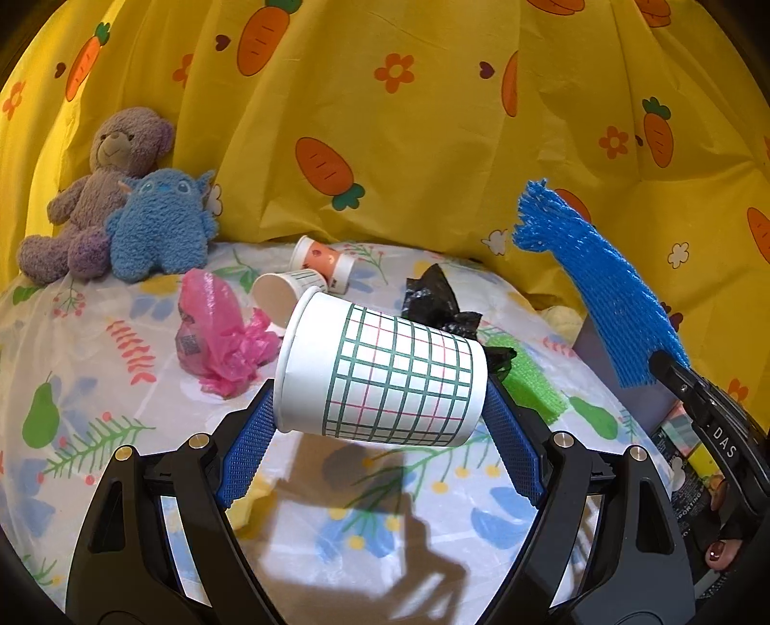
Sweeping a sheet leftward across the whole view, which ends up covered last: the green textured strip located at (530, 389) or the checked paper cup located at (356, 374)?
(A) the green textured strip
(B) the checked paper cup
(B) the checked paper cup
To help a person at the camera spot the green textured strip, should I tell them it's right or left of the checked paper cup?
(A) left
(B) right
(B) right
